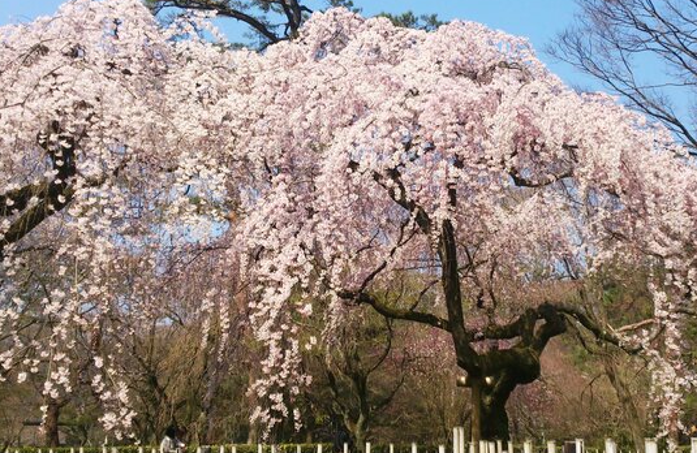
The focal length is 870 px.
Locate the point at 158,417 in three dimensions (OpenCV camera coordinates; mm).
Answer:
(-4001, 4015, 18365)

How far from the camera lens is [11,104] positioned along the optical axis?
9.83 meters

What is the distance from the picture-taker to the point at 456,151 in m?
10.1

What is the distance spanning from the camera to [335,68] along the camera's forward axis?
11473 millimetres

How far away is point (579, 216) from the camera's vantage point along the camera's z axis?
11.8 metres

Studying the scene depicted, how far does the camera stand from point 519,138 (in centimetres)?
1055

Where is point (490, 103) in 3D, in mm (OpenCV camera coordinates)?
(1744, -1512, 10605)

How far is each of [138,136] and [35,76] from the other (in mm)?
1357

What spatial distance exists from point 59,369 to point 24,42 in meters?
4.11

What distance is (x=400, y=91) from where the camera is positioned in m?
10.7

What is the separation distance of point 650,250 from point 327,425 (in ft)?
48.5

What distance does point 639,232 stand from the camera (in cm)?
1133

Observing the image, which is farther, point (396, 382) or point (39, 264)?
point (396, 382)

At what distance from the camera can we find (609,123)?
10.7m

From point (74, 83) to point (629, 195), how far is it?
697 centimetres

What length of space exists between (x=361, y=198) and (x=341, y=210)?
543 mm

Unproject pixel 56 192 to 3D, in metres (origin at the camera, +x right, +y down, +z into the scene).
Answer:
(-3.50, -0.41, 10.43)

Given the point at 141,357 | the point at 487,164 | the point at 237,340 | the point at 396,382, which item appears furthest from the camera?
the point at 396,382

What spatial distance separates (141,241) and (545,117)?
523 cm

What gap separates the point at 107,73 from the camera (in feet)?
35.2

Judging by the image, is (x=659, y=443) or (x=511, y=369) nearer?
(x=511, y=369)

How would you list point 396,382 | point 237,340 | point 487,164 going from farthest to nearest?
1. point 396,382
2. point 237,340
3. point 487,164

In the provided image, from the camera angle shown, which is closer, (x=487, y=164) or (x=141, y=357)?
(x=487, y=164)
